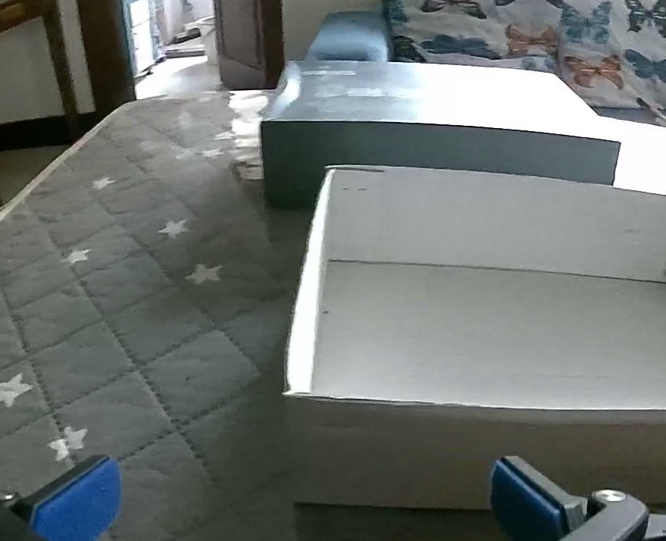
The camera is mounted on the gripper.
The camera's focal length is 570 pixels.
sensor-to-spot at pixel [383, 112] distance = 42.2 cm
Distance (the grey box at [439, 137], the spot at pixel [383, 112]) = 4.9 cm
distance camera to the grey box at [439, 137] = 40.5 cm
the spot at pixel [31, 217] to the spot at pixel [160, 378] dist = 25.9 cm
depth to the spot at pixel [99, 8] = 217.0 cm
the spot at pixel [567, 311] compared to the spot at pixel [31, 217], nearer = The spot at pixel [567, 311]
